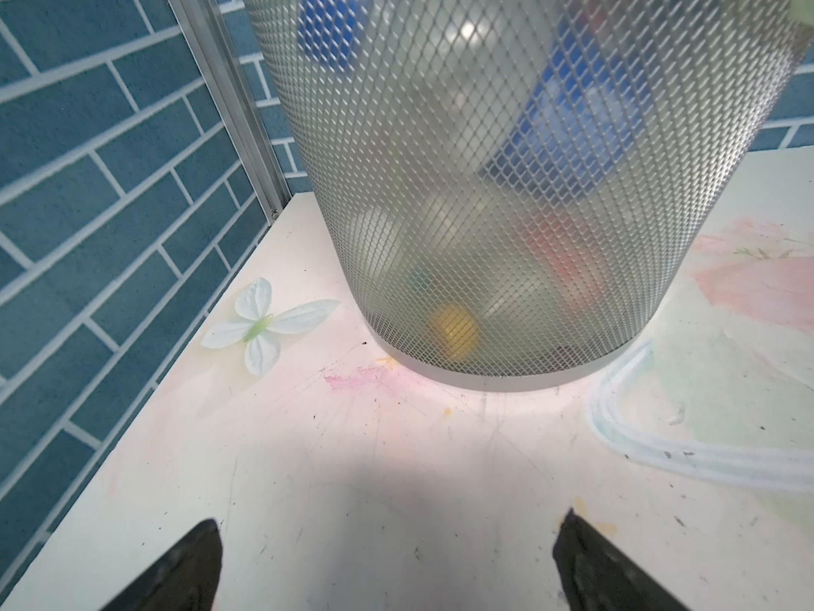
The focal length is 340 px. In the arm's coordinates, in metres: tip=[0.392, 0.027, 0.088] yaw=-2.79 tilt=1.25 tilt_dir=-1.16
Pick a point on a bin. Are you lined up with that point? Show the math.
Bin: at (493, 212)
Spot straight below the gripper: (414, 595)
Offset right in the image ≈ 0.045 m
Offset up in the image ≈ 0.082 m
Image right, in the arm's axes = (cos(yaw), sin(yaw)) = (cos(-2.79), sin(-2.79)) = (-0.939, -0.344)
Image up, in the arm's axes = (-sin(yaw), cos(yaw)) = (0.344, -0.939)
Move = offset right · image right + offset up · image up = 0.045 · (-0.939, -0.344) + 0.082 · (0.344, -0.939) = (-0.014, -0.092) m
Goal = tip + move = (0.392, 0.027) + (-0.014, -0.092) = (0.378, -0.065) m
Length of the move = √((-0.014)² + (-0.092)²) = 0.093 m
Lined up (within 0.02 m)? 0.093 ≥ 0.02, so no
